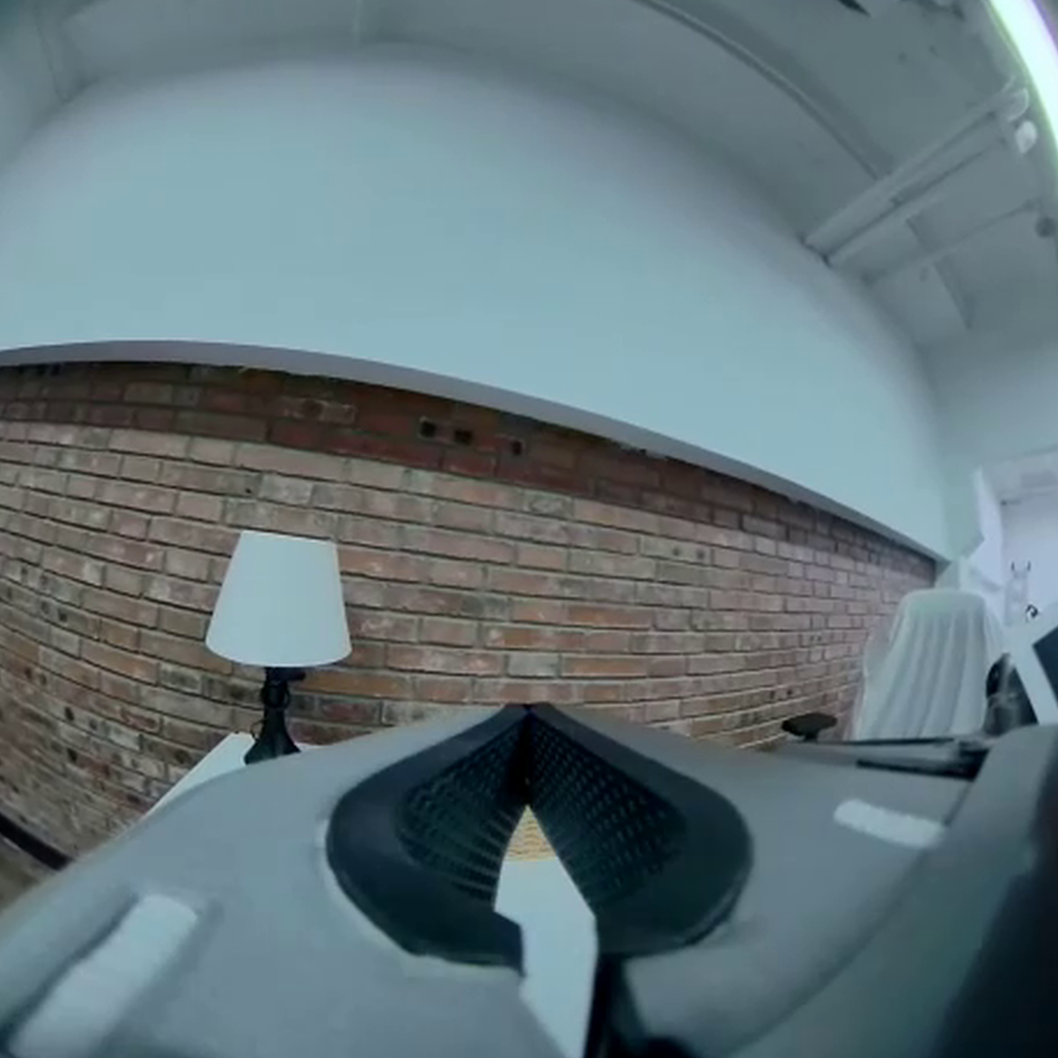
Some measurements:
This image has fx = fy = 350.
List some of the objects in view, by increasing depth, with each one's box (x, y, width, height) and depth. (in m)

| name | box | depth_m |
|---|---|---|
| white table lamp | [206, 530, 144, 232] | 0.390 |
| black office chair | [783, 711, 55, 30] | 0.779 |

